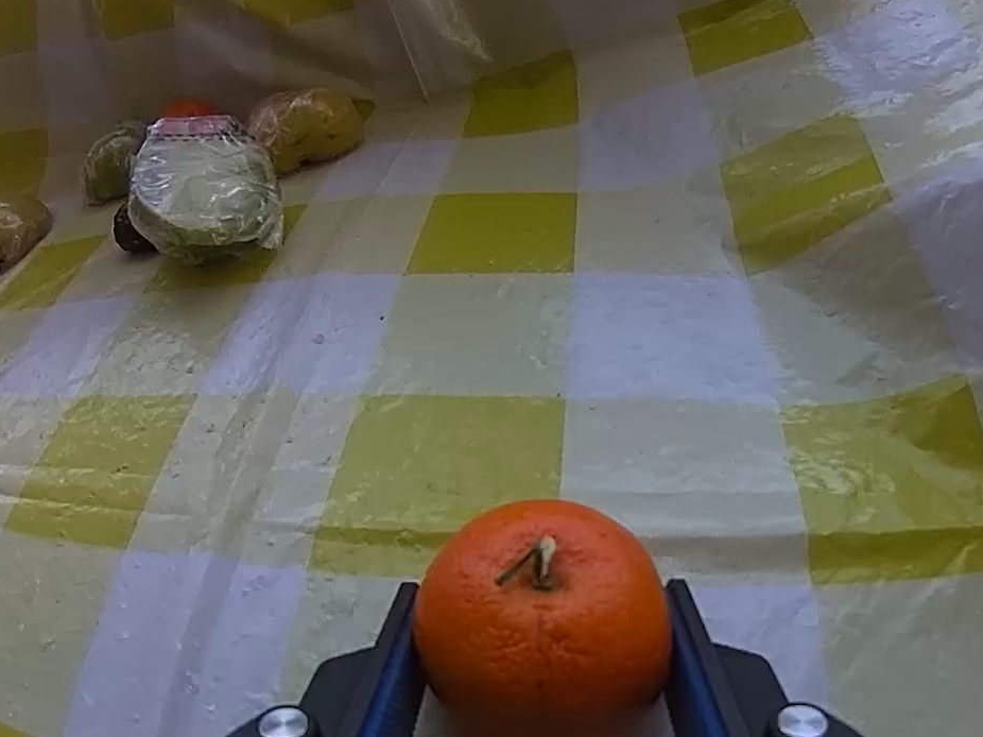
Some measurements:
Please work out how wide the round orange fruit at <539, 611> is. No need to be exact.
~4 cm
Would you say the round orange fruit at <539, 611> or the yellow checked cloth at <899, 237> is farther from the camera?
the yellow checked cloth
